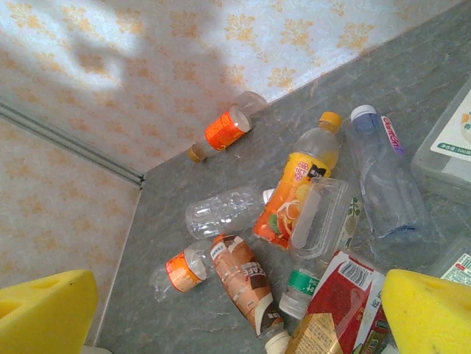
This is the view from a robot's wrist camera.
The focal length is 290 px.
To get the red carton near [344, 321] centred in the shot as soon as possible, should the camera turn right or left?
right
For a grab at the centre of this view, which way should the robot correct to get the orange juice bottle near [313, 158], left or right?
right
On which side of the orange juice bottle near [313, 158], left or right as the camera sees it, should a brace go so it doesn't tip when the gripper pushes it sideways?
right
